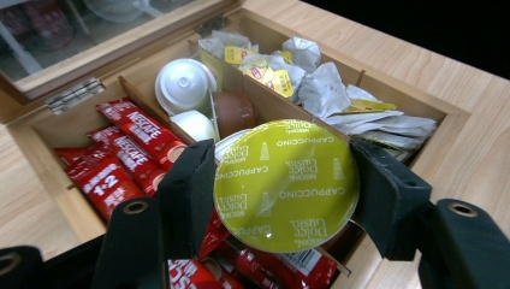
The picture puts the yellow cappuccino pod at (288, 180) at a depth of 7.9 cm.
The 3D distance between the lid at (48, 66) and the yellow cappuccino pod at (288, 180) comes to 18.9 cm.
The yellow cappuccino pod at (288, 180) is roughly 4.5 cm across.
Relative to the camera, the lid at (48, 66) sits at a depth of 17.6 cm.
